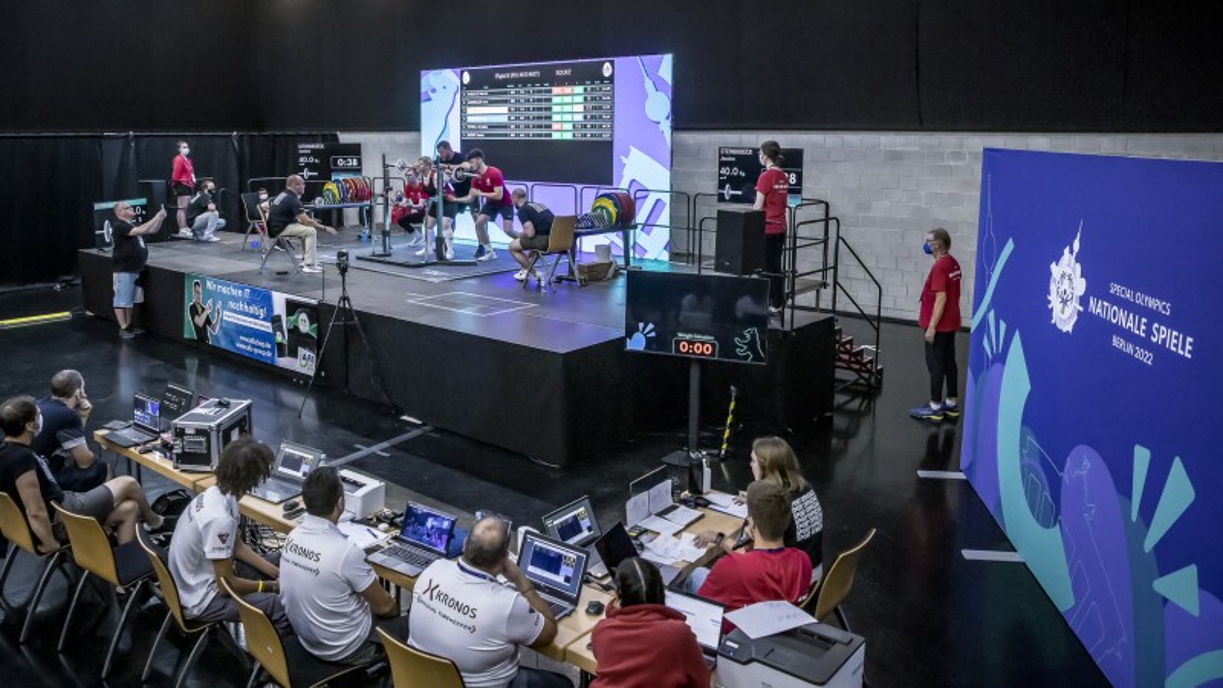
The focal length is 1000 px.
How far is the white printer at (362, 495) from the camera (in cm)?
513.3
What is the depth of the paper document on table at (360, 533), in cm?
489.1
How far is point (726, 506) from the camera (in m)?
5.148
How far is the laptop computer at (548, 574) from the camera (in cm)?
422.3
